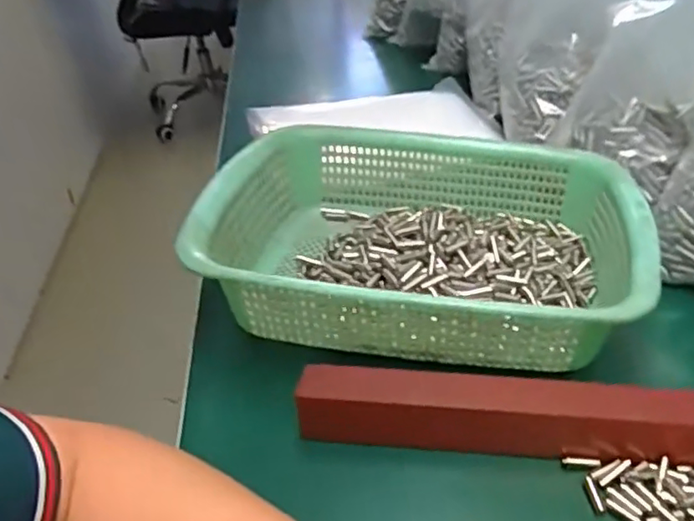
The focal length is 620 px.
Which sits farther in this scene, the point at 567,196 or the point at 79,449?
the point at 567,196

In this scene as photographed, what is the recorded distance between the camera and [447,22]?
32.37 inches

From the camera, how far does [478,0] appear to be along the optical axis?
75.2 centimetres

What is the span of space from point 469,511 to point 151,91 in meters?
2.58

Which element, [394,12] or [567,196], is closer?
[567,196]

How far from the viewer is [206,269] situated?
366mm

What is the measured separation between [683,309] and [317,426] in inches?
11.78

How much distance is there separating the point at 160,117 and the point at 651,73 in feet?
7.64

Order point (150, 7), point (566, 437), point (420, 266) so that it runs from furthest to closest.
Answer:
point (150, 7) → point (420, 266) → point (566, 437)

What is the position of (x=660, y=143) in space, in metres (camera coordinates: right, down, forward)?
(0.258, -0.097, 0.482)

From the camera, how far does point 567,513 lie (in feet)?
0.99

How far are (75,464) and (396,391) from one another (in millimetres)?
154

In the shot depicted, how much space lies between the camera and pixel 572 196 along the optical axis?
49.5cm

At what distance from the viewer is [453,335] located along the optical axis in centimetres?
36.8

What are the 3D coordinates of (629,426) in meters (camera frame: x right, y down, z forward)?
(0.153, 0.090, 0.310)

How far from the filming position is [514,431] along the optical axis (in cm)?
32.6

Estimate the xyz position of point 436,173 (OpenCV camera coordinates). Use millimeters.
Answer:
(78, -73, 526)

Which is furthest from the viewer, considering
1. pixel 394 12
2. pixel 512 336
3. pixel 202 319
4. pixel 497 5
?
pixel 394 12

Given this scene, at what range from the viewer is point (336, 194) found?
551 mm

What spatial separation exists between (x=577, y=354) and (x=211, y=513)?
23.4 centimetres

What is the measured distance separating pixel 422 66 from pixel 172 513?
767mm

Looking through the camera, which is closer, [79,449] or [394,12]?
[79,449]

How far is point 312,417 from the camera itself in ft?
1.15
